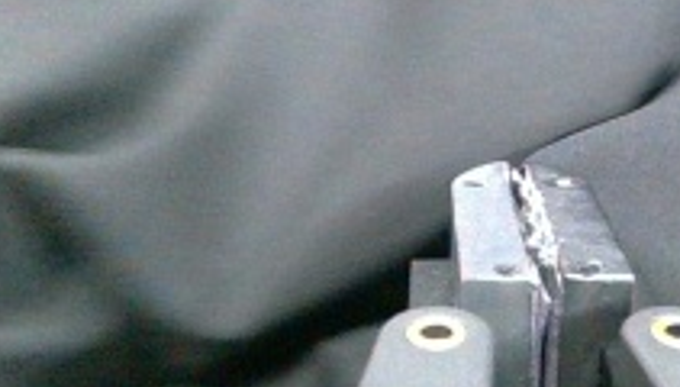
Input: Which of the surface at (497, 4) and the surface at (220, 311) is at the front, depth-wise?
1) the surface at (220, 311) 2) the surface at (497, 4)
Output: 1
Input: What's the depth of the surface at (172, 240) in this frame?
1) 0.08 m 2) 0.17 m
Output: 2
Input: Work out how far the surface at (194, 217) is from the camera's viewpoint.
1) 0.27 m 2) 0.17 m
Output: 2
